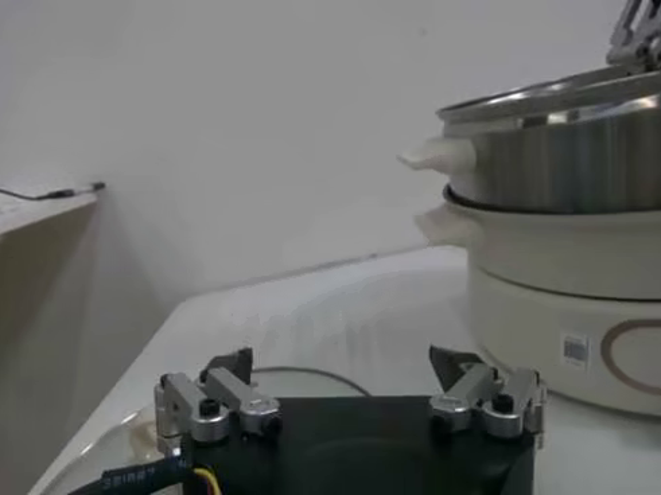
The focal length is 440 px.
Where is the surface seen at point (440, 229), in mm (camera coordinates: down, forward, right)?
(-14, 354, 87)

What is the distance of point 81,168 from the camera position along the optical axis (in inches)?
28.00

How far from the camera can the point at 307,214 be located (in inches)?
28.71

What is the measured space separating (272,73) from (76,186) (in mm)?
375

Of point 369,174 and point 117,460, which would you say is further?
point 369,174

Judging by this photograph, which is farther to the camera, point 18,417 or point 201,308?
point 18,417

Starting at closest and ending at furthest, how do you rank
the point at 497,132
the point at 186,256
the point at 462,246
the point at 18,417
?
the point at 497,132 → the point at 462,246 → the point at 186,256 → the point at 18,417

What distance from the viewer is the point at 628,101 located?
0.233 meters

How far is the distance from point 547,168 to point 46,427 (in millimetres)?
1002

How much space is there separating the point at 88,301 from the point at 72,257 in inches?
3.36

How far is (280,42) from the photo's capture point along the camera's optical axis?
65.3cm

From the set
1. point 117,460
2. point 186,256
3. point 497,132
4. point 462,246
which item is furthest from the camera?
point 186,256

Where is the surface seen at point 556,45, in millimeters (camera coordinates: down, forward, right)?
(-294, 649, 329)

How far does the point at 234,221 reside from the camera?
73.4cm

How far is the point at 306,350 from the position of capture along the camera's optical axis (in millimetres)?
494

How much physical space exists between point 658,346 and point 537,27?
543mm

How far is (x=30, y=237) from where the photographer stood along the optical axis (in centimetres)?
74.4

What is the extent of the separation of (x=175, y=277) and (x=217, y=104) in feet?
0.991

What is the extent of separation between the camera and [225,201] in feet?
2.375

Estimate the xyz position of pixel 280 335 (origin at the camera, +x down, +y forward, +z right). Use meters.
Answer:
(0.108, 0.540, -0.062)

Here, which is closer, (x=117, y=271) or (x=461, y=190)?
(x=461, y=190)

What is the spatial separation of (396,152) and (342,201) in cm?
11.4

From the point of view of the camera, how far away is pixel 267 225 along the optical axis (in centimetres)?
73.5
